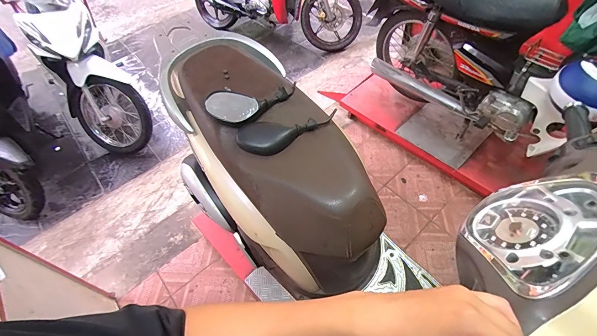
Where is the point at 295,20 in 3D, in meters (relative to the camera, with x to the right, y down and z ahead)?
(-0.027, -1.263, 2.687)

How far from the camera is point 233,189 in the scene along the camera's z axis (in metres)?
0.985

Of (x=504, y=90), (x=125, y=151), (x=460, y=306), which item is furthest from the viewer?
(x=125, y=151)

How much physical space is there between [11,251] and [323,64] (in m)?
2.192

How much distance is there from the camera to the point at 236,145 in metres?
0.806

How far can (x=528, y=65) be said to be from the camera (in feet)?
4.317

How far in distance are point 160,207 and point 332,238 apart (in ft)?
4.464

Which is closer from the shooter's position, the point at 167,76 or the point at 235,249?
the point at 167,76

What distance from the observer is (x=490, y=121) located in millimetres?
1471

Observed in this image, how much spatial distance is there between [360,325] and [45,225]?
2.315 m

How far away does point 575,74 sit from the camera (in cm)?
110.5

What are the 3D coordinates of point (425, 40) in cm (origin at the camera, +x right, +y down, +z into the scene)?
(60.9, -61.3, 149.8)

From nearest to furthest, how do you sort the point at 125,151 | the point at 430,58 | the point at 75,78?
the point at 430,58, the point at 75,78, the point at 125,151

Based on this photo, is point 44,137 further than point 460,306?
Yes

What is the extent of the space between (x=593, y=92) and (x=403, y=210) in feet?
2.912

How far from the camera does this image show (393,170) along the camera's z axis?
1.807m

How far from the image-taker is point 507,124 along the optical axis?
140.9 centimetres

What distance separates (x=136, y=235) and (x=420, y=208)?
1.511m

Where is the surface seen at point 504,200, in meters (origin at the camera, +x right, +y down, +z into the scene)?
(0.284, 0.045, 0.433)

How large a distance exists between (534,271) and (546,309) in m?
0.051

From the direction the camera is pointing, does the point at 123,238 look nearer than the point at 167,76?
No

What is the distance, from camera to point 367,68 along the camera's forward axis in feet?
7.216

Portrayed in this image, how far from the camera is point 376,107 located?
1975mm
